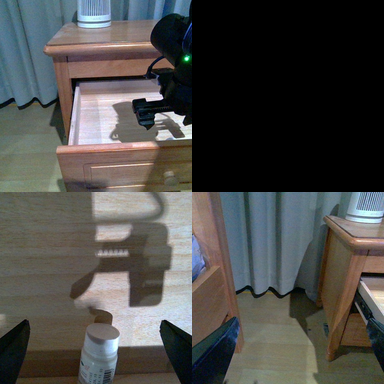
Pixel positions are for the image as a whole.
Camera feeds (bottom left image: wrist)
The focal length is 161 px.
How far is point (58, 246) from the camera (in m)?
0.118
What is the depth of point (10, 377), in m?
0.081
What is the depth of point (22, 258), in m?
0.119
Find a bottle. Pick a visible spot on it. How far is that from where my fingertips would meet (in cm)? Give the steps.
Where the fingertips would meet: at (93, 326), depth ~ 10.0 cm
Bottle: at (100, 353), depth ~ 11.6 cm
Forward = object depth - fingertip depth = 11.6 - 10.0 = 1.6 cm
Right of the fingertips ~ 0.6 cm
Down from the fingertips ~ 2.3 cm
Distance = sqrt(forward**2 + right**2 + down**2) = sqrt(1.6**2 + 0.6**2 + 2.3**2) = 2.9 cm
